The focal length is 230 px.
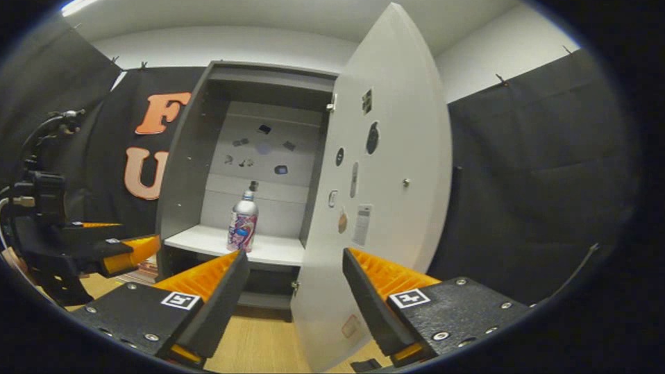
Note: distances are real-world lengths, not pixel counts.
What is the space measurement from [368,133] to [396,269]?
20.1 cm

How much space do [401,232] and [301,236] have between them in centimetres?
67.5

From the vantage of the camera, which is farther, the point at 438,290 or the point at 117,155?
the point at 117,155

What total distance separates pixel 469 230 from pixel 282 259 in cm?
80.4

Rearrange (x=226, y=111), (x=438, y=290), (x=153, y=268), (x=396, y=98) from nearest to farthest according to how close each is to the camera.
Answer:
(x=438, y=290), (x=396, y=98), (x=153, y=268), (x=226, y=111)

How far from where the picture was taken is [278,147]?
840 millimetres

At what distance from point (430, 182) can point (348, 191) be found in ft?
0.56

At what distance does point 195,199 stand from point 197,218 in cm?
10.6

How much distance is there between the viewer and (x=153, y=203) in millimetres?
725

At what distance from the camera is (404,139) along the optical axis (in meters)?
0.18

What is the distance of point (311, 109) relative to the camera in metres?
0.82

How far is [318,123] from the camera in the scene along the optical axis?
886 millimetres

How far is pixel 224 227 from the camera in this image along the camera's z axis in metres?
0.77

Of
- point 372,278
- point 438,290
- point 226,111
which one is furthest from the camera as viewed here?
point 226,111

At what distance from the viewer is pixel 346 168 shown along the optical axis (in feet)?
1.11

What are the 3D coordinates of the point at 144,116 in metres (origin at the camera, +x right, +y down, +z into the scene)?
(-0.847, -0.355, 0.683)

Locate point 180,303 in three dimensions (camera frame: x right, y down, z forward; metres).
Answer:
(-0.055, 0.055, 0.059)

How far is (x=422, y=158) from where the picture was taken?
0.15m

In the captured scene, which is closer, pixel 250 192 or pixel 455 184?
pixel 250 192

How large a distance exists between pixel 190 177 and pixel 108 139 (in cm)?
61.7

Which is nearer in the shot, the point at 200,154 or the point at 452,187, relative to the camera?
the point at 200,154

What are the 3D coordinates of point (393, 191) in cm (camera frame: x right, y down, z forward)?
(5.3, 0.5, 18.8)

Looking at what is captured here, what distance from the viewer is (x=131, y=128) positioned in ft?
2.13
